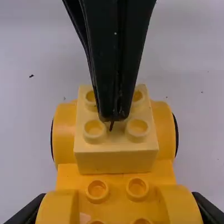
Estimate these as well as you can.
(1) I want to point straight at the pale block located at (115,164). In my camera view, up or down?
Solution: up
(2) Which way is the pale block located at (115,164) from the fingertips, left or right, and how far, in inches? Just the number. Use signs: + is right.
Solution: -0.1
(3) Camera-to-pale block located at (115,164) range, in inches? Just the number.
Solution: 3.5
